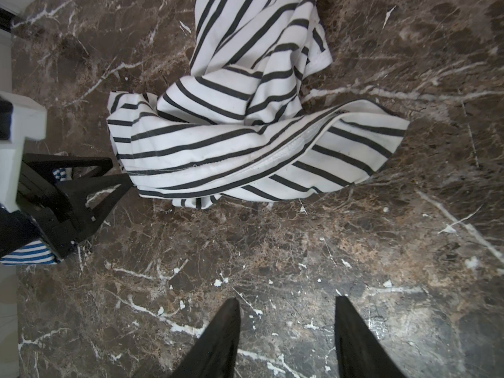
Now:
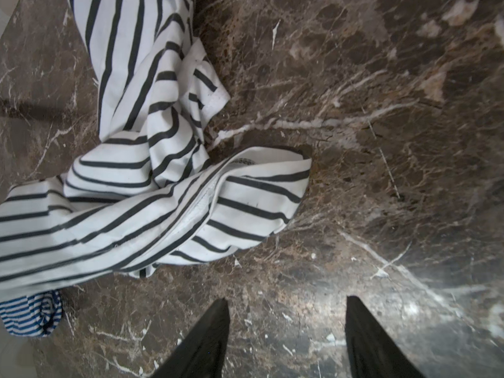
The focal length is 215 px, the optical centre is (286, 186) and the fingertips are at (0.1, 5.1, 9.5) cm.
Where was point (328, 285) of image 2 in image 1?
[395, 236]
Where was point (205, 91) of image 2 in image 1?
[315, 49]
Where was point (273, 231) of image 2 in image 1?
[355, 181]
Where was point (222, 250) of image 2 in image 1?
[305, 189]
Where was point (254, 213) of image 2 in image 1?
[345, 160]
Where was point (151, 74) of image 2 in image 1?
[270, 22]
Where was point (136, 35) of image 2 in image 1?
out of view
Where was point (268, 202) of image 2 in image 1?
[360, 153]
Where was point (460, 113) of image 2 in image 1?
out of view
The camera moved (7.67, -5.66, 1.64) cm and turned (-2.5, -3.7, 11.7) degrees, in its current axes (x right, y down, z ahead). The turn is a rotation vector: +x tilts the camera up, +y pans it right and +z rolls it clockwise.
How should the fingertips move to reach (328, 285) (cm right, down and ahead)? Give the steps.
Match in image 1: (395, 236)
Lens distortion: small
Without the rotation = (395, 236) rotated by (2.5, 3.7, -11.7) degrees = (419, 203)
Shift in x = 419 - 328 = 91 px
Pixels from centre = 419 - 286 = 133 px
Depth = (focal length * move right - pixels from centre * move ahead) / shift = (215 * 7.67 - 133 * 1.64) / 91 = (1649.05 - 218.12) / 91 = 1430.93 / 91 = 15.7 cm
Right of the camera ~ 3.1 cm
Down from the camera ~ 6.7 cm
From the fingertips = (right, down, depth) - fingertips = (3.1, 6.7, 15.7) - (0.1, 5.1, 9.5) = (3.0, 1.6, 6.2) cm
Between the fingers? no
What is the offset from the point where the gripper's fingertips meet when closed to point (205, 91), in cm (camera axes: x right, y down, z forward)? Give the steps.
Match in image 1: (315, 49)
Lens distortion: small
Without the rotation = (315, 49) rotated by (2.5, 3.7, -11.7) degrees = (300, 30)
Shift in x = 300 - 205 = 95 px
Pixels from centre = 300 - 286 = 14 px
Depth = (focal length * move right - pixels from centre * move ahead) / shift = (215 * 7.67 - 14 * 1.64) / 95 = (1649.05 - 22.96) / 95 = 1626.09 / 95 = 17.1 cm
Right of the camera ~ -6.5 cm
Down from the camera ~ -7.1 cm
From the fingertips = (right, down, depth) - fingertips = (-6.5, -7.1, 17.1) - (0.1, 5.1, 9.5) = (-6.6, -12.2, 7.6) cm
Between the fingers? no
